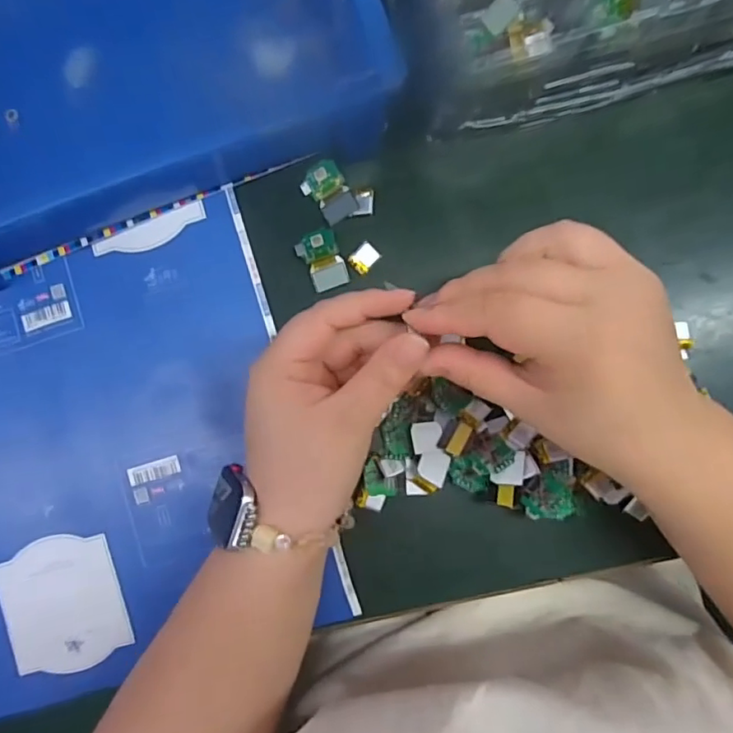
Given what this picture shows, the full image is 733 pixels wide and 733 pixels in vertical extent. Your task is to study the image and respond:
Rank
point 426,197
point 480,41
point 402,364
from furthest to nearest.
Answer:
point 426,197, point 480,41, point 402,364

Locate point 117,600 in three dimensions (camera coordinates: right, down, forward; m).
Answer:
(-0.158, 0.149, 0.337)

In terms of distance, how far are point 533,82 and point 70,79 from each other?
0.29 metres

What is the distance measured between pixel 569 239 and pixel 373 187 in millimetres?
146

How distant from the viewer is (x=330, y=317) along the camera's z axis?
0.866ft

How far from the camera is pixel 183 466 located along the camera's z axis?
0.34m

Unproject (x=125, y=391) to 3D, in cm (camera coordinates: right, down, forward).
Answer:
(-15.8, 1.6, 35.2)

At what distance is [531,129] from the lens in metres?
0.36

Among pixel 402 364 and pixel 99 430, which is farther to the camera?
pixel 99 430

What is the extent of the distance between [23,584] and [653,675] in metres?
0.35

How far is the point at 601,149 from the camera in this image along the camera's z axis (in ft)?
1.20

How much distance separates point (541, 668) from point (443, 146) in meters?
0.30

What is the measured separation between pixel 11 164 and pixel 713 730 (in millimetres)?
450

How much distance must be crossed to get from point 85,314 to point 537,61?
30.7 centimetres

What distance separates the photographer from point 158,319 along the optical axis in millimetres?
348

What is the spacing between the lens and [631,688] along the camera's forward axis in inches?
9.61

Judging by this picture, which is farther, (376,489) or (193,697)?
(376,489)

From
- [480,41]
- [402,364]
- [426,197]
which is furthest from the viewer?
[426,197]

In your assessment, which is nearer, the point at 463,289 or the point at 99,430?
the point at 463,289

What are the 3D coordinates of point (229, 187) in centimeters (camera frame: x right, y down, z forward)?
(-8.9, -11.4, 35.3)

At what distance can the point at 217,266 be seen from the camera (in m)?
0.35

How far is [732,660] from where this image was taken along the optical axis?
0.954 feet

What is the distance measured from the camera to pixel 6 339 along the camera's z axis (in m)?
0.35
